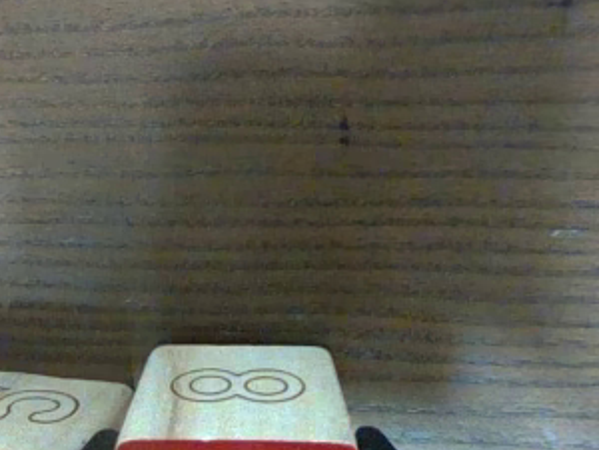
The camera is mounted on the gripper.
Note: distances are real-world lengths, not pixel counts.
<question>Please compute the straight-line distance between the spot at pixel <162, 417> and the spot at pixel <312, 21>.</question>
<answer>0.065 m</answer>
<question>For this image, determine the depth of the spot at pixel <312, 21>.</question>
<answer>0.105 m</answer>
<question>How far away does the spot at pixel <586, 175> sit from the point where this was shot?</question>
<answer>0.108 m</answer>
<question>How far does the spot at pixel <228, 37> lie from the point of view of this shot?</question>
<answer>0.106 m</answer>
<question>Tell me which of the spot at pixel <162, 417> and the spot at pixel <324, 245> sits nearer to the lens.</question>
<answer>The spot at pixel <162, 417></answer>
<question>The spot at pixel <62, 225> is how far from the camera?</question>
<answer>0.109 m</answer>
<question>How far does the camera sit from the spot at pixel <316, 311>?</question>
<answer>0.110 m</answer>
